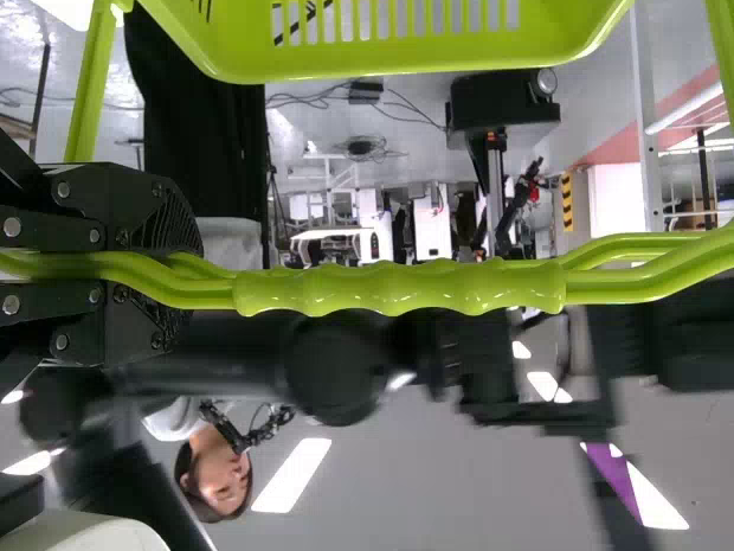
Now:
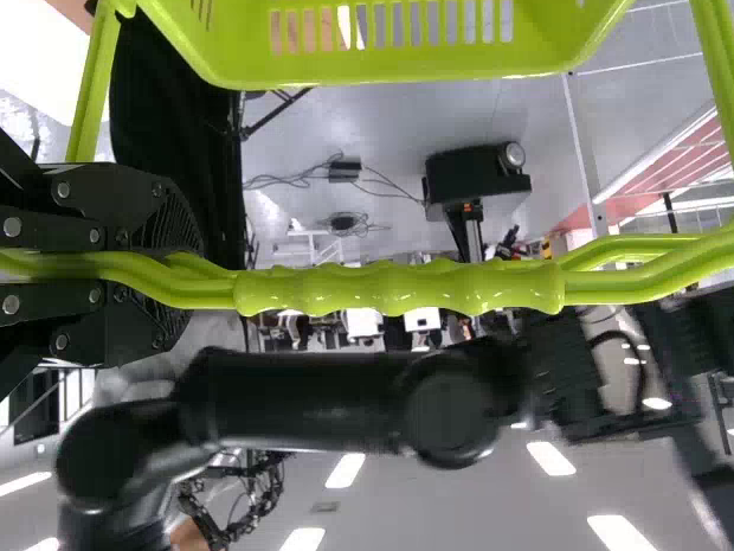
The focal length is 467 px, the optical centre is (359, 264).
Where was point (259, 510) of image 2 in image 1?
[278, 419]
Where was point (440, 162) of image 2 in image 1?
[466, 87]
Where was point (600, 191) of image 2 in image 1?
[655, 121]
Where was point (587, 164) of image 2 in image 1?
[644, 90]
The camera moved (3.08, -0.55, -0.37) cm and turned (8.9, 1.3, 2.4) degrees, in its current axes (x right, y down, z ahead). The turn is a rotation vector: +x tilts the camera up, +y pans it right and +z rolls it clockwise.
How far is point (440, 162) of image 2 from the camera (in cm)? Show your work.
In image 1: (466, 87)
Lens distortion: small
Corrected for the turn = (466, 87) rotated by (-8.9, -1.3, -2.4) degrees = (445, 163)
Parallax in x = 445 - 440 = 5 px, too small to triangulate
Depth by eye ≈ 275.1 cm
